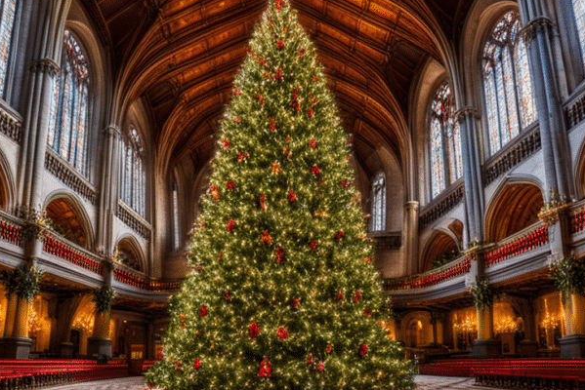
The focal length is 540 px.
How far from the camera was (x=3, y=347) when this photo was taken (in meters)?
17.1

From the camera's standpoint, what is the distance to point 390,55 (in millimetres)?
29597

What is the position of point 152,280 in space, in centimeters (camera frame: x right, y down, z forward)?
(-763, 465, 2948)

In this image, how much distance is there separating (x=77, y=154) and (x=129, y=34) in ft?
22.7

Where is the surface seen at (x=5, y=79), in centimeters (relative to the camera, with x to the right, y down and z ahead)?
(-991, -401, 1841)

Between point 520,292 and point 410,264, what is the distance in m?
7.33

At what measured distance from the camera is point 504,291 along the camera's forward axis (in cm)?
2160

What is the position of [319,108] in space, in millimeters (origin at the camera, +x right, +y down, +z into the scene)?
(384, -1216, 7485)

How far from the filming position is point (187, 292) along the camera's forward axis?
709 cm

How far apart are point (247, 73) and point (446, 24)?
1960cm

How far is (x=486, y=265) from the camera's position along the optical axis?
20883 millimetres

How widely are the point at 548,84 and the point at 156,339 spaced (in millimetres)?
25086

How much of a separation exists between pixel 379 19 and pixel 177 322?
938 inches

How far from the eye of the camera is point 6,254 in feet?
53.8

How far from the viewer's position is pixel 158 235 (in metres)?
34.0

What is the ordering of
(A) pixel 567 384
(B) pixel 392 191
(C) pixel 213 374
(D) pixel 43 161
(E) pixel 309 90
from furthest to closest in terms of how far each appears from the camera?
(B) pixel 392 191
(D) pixel 43 161
(A) pixel 567 384
(E) pixel 309 90
(C) pixel 213 374

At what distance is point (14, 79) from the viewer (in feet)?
61.3

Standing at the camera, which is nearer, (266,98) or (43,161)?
(266,98)

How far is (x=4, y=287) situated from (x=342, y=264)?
1590 centimetres

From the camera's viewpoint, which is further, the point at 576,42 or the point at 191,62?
the point at 191,62

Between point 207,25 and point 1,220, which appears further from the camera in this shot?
point 207,25

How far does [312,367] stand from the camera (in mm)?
6097

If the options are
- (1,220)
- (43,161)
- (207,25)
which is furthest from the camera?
(207,25)
